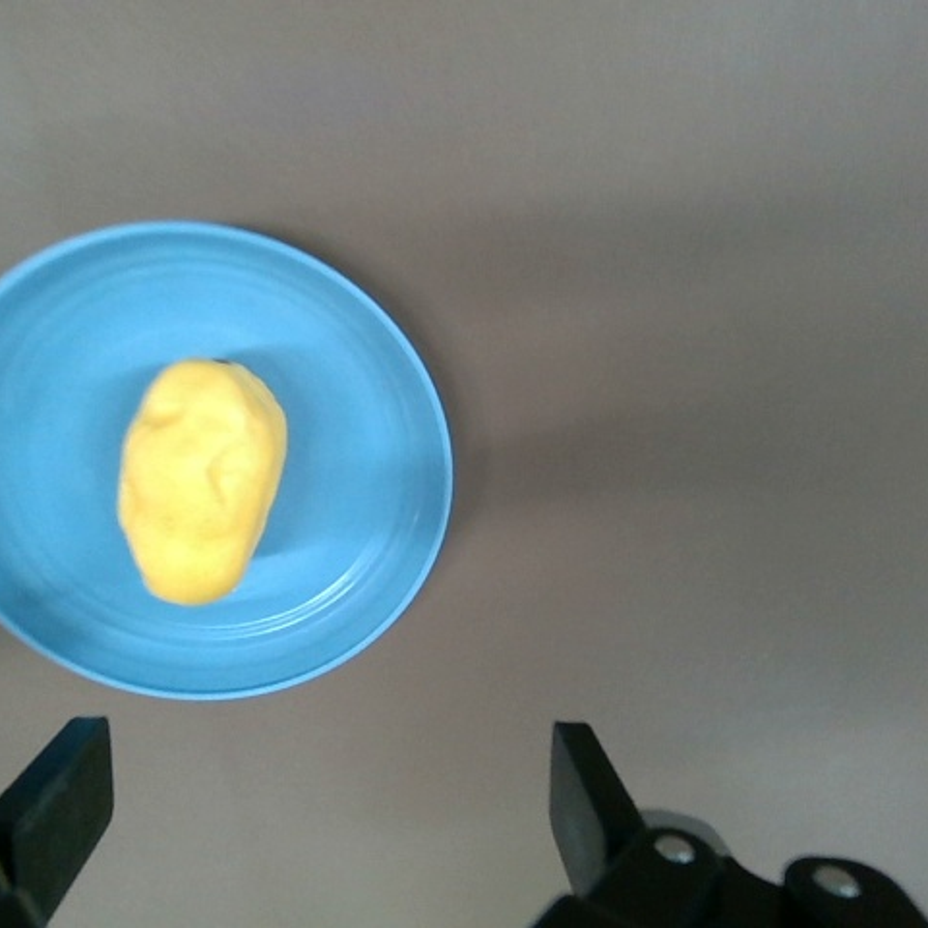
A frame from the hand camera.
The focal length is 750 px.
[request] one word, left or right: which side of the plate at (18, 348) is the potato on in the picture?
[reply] right
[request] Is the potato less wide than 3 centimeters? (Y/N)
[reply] N
